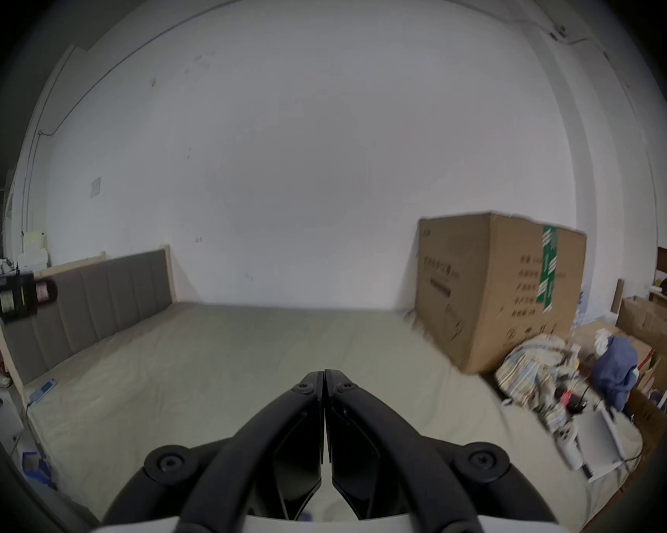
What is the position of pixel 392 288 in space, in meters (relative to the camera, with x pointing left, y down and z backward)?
(-0.315, 0.118, -1.139)

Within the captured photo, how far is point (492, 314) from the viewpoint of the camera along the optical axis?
1.659 feet

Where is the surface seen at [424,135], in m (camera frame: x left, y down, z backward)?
(-0.490, -0.710, -0.987)

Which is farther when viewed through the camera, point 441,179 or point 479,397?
point 441,179

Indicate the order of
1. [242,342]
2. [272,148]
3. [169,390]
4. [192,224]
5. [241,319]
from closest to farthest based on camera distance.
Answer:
[169,390] → [242,342] → [241,319] → [272,148] → [192,224]

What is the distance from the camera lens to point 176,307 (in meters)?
1.08

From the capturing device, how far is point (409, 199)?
1054 mm

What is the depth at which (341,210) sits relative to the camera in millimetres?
1084

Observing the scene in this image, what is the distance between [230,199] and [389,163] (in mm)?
875

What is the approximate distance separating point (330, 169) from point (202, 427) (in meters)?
1.14

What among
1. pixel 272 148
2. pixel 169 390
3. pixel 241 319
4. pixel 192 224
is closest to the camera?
pixel 169 390

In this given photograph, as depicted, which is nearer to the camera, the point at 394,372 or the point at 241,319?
the point at 394,372

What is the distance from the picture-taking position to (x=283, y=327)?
0.91 metres

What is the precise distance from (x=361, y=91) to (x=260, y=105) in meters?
0.57

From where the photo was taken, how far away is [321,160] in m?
1.04

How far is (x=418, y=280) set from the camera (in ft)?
3.55

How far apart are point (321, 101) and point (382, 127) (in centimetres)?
36.0

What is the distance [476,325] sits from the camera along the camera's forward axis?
0.53 meters

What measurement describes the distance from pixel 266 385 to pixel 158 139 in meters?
1.69

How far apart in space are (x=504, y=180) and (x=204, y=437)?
5.592 feet

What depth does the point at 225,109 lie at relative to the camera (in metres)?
1.00

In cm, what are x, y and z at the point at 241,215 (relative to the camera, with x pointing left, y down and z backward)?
(49.9, -28.3, -111.2)

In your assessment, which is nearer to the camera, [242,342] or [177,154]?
[242,342]
